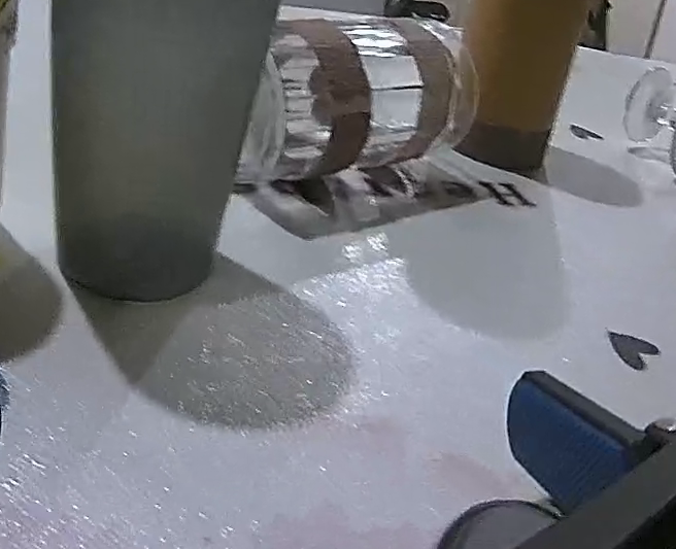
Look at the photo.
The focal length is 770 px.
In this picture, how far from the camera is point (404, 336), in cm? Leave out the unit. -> 28.2
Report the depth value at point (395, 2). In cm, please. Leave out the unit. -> 134.6
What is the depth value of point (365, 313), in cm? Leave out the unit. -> 28.8
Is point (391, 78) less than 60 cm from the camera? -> Yes
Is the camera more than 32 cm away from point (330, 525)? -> No
